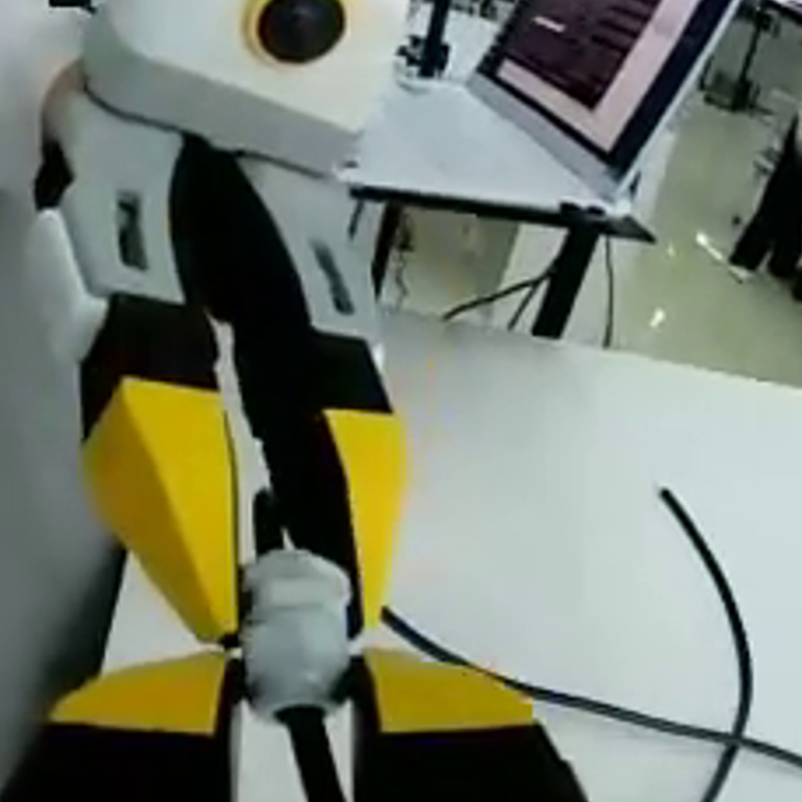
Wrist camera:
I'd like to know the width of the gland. About 1.9 centimeters.
